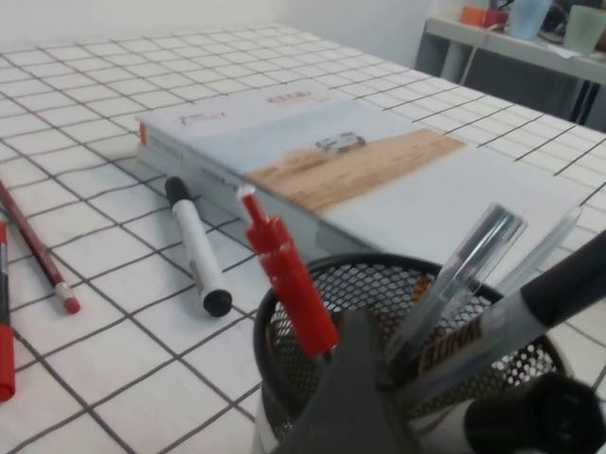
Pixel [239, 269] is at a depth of 348 mm.
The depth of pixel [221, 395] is 264 mm.
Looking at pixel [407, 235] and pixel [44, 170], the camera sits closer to pixel [407, 235].
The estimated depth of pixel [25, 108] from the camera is 507 mm.
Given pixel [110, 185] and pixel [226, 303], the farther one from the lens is pixel [110, 185].
